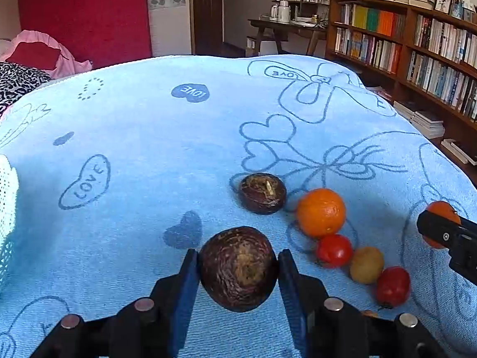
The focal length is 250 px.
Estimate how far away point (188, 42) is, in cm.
318.0
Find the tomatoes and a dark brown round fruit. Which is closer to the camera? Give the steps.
Tomatoes: pixel (334, 250), depth ≈ 16.4 cm
Dark brown round fruit: pixel (238, 269), depth ≈ 10.9 cm
Compare the depths: 10.9 < 16.4
Closer: dark brown round fruit
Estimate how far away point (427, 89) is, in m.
1.133
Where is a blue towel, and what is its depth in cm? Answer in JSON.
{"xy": [141, 153], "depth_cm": 26.7}
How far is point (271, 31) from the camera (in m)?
2.764
